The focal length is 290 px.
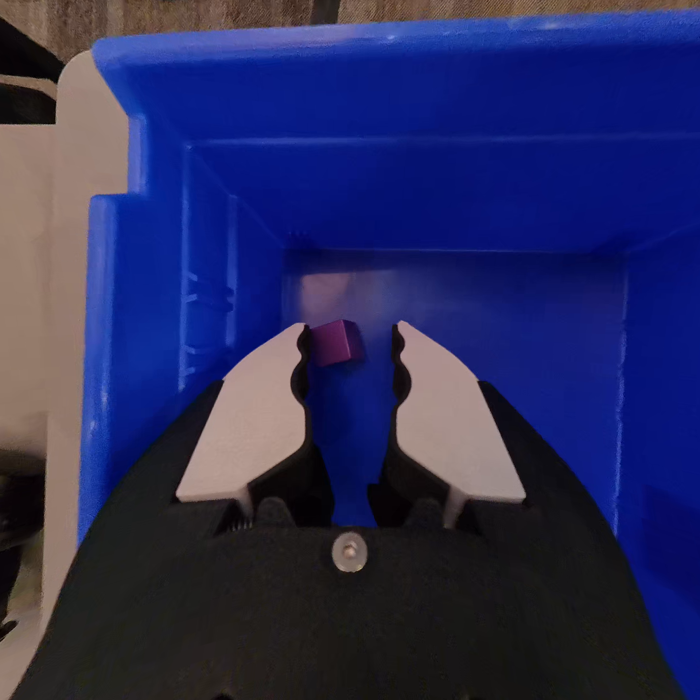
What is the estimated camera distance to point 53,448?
0.180 m

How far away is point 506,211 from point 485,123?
50 mm

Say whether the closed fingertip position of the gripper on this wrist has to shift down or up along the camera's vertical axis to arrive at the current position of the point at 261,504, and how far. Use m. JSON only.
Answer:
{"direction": "down", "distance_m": 0.041}

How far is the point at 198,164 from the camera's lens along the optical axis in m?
0.097

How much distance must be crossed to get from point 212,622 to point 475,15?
53.11 inches

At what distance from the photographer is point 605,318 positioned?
15.5 centimetres

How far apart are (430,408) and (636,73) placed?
3.60 inches

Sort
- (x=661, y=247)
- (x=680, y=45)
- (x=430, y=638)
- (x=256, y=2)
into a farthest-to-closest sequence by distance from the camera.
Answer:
(x=256, y=2) > (x=661, y=247) > (x=680, y=45) > (x=430, y=638)

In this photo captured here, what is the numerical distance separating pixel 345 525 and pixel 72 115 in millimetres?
294

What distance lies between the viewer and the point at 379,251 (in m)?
0.163

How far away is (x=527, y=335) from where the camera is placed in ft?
0.517

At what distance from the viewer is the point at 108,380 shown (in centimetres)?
7.0

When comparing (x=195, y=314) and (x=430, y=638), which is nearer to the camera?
(x=430, y=638)

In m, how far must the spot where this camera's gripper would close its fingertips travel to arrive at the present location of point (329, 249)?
0.053

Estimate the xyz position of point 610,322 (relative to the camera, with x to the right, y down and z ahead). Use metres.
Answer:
(0.137, -0.014, 0.154)

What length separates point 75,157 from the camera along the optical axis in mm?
177

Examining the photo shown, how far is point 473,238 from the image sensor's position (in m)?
0.146

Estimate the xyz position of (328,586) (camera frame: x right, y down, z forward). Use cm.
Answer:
(-0.3, 3.6, 4.5)

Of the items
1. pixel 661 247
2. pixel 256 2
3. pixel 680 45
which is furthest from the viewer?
pixel 256 2

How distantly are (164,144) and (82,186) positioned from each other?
14.9cm

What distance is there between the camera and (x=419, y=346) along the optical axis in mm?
107

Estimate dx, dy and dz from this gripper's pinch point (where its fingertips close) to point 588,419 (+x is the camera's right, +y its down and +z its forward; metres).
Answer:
(0.126, 0.047, 0.013)

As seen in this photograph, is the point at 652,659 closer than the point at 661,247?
Yes

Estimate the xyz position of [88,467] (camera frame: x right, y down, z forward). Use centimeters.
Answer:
(-6.1, 2.7, 6.8)

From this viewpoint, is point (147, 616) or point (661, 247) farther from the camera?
point (661, 247)

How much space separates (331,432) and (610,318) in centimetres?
16.1

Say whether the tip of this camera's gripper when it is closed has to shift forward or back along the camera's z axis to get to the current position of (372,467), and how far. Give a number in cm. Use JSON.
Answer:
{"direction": "forward", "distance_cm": 2.2}
